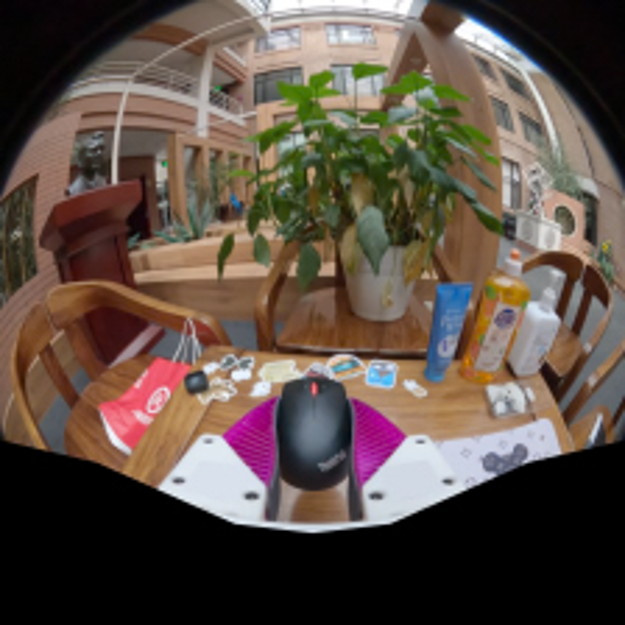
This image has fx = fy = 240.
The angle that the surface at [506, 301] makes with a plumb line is 1 degree.
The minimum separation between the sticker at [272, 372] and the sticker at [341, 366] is 50 millimetres.
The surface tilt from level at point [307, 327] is 1 degree.
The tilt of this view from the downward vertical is 62 degrees.
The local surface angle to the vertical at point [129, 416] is 64 degrees.
